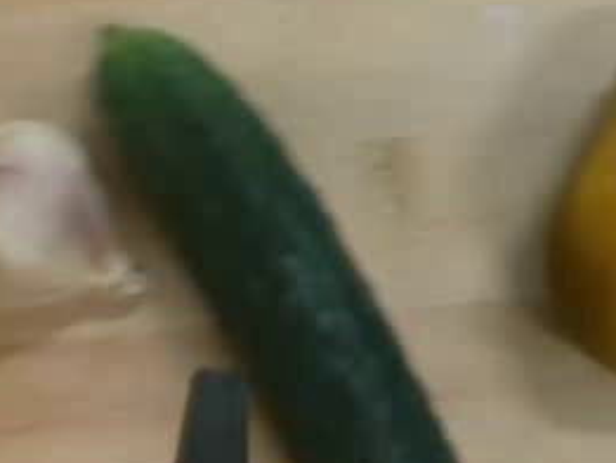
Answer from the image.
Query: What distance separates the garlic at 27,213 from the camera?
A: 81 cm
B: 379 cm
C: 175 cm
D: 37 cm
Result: D
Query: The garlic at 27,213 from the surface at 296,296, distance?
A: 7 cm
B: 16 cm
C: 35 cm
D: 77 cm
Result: A
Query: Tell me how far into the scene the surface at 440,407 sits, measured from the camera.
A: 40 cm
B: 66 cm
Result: A
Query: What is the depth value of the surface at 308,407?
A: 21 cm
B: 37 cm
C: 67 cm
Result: B
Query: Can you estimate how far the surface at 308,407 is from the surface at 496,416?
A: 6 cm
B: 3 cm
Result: A
